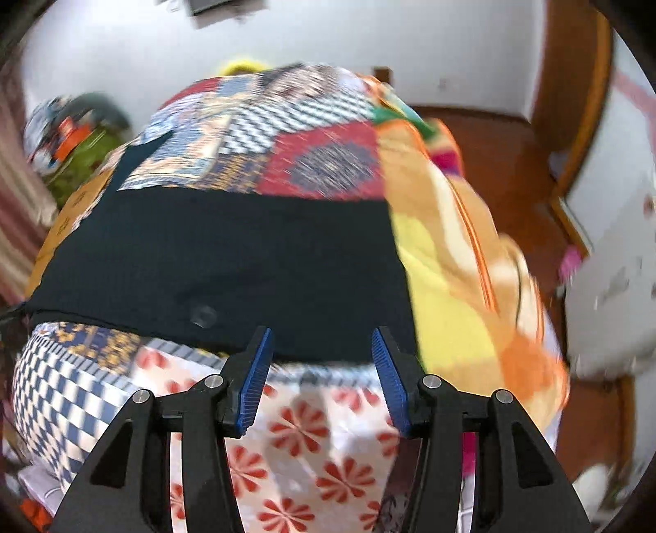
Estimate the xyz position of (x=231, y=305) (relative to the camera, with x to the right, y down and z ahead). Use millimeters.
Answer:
(-67, 25, 182)

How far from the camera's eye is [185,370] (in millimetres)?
145

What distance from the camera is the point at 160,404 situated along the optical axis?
2.55 inches

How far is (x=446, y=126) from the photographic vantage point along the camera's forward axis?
4.241ft

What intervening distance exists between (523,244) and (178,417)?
1175mm

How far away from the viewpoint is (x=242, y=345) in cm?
16.3

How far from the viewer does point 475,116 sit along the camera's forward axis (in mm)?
1369

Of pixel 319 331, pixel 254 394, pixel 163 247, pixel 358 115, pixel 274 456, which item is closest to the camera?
pixel 254 394

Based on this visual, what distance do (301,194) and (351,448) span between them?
0.876ft

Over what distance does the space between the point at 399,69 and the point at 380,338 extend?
172.7cm

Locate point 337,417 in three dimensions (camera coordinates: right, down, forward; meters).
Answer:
(0.011, 0.097, 0.150)

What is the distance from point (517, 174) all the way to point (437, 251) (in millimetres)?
1344

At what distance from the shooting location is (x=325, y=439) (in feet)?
0.462

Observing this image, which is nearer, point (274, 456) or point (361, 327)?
point (274, 456)

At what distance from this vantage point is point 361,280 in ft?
0.679

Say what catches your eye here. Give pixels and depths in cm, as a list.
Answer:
- yellow-orange blanket (463, 245): 23.3 cm
- pants (230, 262): 20.6 cm

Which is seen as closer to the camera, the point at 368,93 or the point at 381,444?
the point at 381,444

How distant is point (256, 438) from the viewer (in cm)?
13.5
